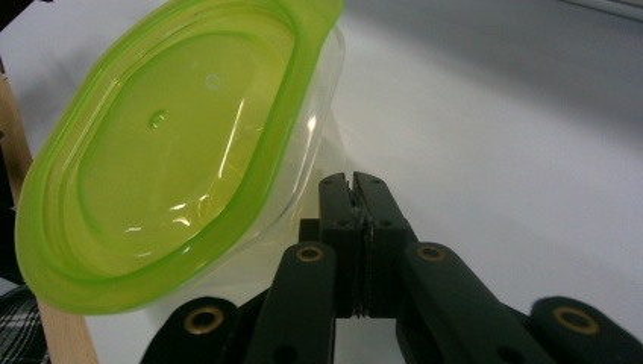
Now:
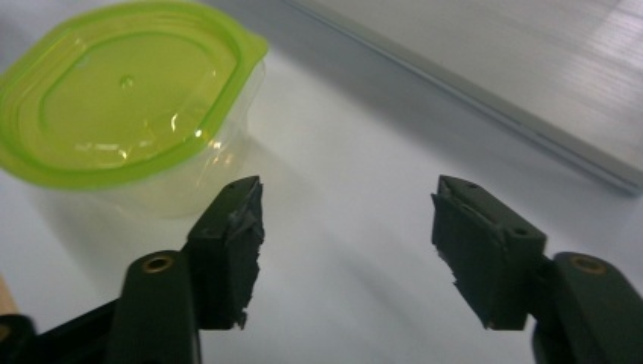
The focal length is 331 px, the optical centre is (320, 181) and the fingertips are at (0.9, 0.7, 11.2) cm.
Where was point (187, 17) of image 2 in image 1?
[224, 3]
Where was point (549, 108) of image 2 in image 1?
out of view
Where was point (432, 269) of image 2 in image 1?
out of view
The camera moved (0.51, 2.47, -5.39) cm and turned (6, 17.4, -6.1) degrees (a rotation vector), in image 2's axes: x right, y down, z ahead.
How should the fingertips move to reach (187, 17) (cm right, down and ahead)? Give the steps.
Same point in image 1: (224, 3)
Lens distortion: small
With the camera's turn undone = (224, 3) rotated by (-6, -17.4, 6.1) degrees = (131, 10)
Shift in x = 131 - 187 = -56 px
Pixels from centre = 131 - 320 = -189 px
Depth = (focal length × move right - pixels from centre × move ahead) / shift = (331 × 0.51 - (-189) × (-5.39)) / (-56) = (168.81 - 1018.71) / (-56) = -849.9 / (-56) = 15.2 cm
Right of the camera = (x - centre x) × depth / focal length = (187 - 320) × 15.2 / 331 = -6.1 cm
Down from the camera = (y - centre y) × depth / focal length = (17 - 181) × 15.2 / 331 = -7.5 cm
Offset = (right, down, depth) - fingertips = (-6.1, -7.5, 15.2) - (0.9, 0.7, 11.2) = (-7.0, -8.2, 4.0) cm
Between the fingers? no
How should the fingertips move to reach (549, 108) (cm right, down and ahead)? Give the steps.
Same point in image 1: out of view, so can't triangulate
Estimated depth ≈ 17.4 cm
Right of the camera ≈ 12.2 cm
Down from the camera ≈ -3.9 cm
Offset = (right, down, depth) - fingertips = (12.2, -3.9, 17.4) - (0.9, 0.7, 11.2) = (11.3, -4.6, 6.2) cm
Between the fingers? no
